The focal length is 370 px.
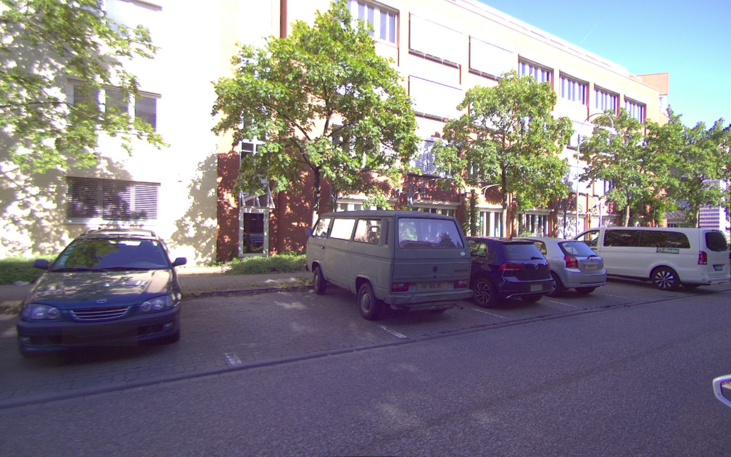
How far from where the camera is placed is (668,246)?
11.3 m

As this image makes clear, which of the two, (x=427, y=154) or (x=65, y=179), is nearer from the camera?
(x=65, y=179)

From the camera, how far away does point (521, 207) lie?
81.2 ft

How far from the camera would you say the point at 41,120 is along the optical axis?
37.7 ft

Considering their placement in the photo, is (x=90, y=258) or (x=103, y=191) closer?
(x=90, y=258)

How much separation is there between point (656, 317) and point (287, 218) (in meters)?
14.1

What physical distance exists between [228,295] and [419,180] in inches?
603

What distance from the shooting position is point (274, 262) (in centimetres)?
1210

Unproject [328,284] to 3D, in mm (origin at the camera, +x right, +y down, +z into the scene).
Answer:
(-1041, 1324, 9759)

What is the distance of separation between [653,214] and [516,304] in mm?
34279

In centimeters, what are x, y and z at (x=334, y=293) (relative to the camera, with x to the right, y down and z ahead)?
(-78, 138, 872)

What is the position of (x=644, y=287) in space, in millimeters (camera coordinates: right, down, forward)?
(8196, 1607, 11118)

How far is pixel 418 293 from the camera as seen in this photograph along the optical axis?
6.23 meters

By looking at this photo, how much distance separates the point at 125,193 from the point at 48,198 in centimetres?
226

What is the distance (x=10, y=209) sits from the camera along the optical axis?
12622 millimetres

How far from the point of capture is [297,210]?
17.8 meters

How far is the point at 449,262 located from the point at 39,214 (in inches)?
566

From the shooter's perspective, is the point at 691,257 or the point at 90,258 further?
the point at 691,257

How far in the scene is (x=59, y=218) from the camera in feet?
43.6

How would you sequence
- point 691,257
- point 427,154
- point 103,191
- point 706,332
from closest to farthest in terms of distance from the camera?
1. point 706,332
2. point 691,257
3. point 103,191
4. point 427,154

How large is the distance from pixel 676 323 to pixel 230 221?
1572 centimetres

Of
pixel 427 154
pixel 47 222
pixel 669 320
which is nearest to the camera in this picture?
pixel 669 320

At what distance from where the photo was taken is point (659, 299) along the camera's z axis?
9.30m
